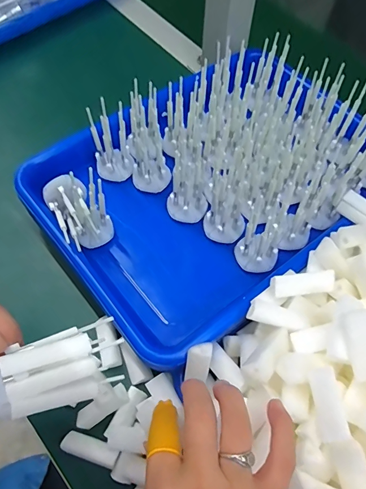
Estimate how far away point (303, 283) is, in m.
0.275
